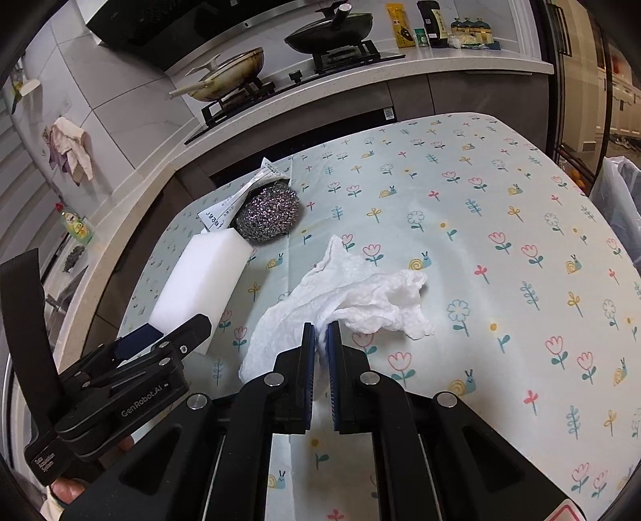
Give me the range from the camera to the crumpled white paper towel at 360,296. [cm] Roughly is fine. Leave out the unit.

14

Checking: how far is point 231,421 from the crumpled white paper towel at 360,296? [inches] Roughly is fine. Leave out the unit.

4

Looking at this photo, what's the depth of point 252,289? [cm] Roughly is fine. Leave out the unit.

23

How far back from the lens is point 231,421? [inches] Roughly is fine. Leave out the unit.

2

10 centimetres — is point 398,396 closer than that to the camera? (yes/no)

yes

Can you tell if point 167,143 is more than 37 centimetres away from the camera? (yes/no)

yes

